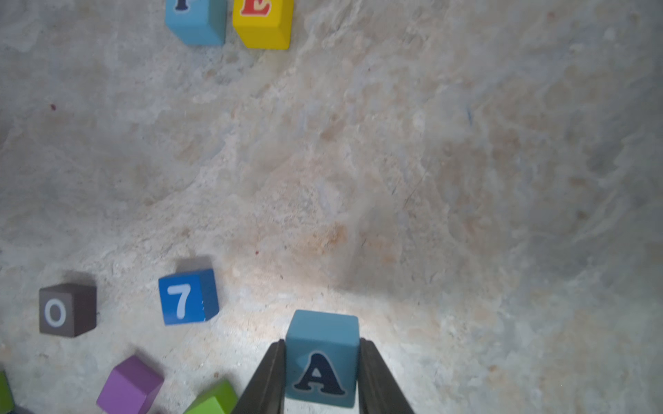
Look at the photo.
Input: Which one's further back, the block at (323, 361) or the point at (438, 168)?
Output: The point at (438, 168)
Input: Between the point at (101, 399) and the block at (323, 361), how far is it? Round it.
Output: About 20 cm
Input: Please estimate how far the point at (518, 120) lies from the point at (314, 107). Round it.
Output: About 12 cm
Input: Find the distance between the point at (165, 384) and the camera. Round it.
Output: About 18 cm
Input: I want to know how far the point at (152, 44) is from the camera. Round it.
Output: About 17 cm
